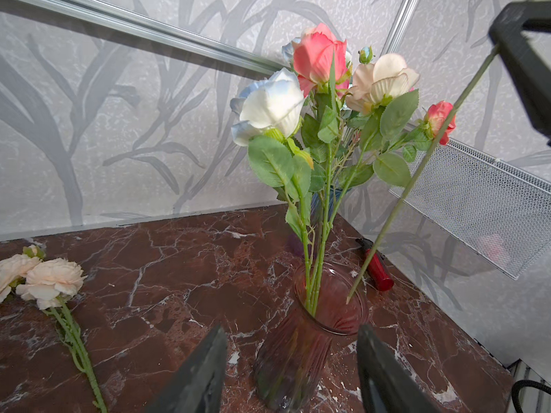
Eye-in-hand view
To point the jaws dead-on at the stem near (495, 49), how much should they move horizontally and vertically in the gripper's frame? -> Right 0.142 m, then up 0.106 m.
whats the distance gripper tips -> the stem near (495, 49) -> 0.216 m.
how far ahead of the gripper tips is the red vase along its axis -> 0.129 m.
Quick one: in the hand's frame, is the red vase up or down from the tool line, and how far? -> Down 0.211 m.
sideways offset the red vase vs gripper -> Right 0.005 m.
